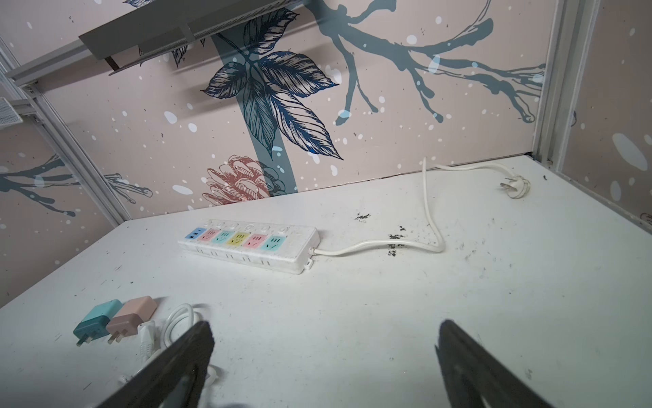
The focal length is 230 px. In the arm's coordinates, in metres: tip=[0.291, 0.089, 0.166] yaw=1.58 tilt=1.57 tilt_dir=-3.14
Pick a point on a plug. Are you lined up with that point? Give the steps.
Plug: pixel (89, 330)
Spot straight below the gripper: below the picture
Error right in the picture ≈ -0.383 m
Error up in the picture ≈ 0.163 m
Picture right, in the arm's axes = (cos(yaw), sin(yaw)) = (cos(1.58), sin(1.58)) = (-0.009, 1.000)
Picture up, in the arm's axes = (-sin(yaw), cos(yaw)) = (-1.000, -0.009)
Move = error right × picture right + error up × picture up = -0.383 × (-0.009, 1.000) + 0.163 × (-1.000, -0.009) = (-0.160, -0.384) m
New position = tip + move = (0.291, 0.089) + (-0.160, -0.384) = (0.131, -0.295) m
Distance to move = √((-0.160)² + (-0.384)²) = 0.416 m
Lined up (within 0.02 m)? 0.416 ≥ 0.02, so no
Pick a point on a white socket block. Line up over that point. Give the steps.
White socket block: pixel (272, 247)
Spot straight below the gripper: below the picture
Error right in the picture ≈ -0.110 m
Error up in the picture ≈ 0.239 m
Picture right, in the arm's axes = (cos(yaw), sin(yaw)) = (cos(1.58), sin(1.58)) = (-0.009, 1.000)
Picture up, in the arm's axes = (-sin(yaw), cos(yaw)) = (-1.000, -0.009)
Move = error right × picture right + error up × picture up = -0.110 × (-0.009, 1.000) + 0.239 × (-1.000, -0.009) = (-0.238, -0.112) m
New position = tip + move = (0.291, 0.089) + (-0.238, -0.112) = (0.053, -0.023) m
Distance to move = √((-0.238)² + (-0.112)²) = 0.263 m
Already lined up (within 0.02 m)? 0.263 ≥ 0.02, so no
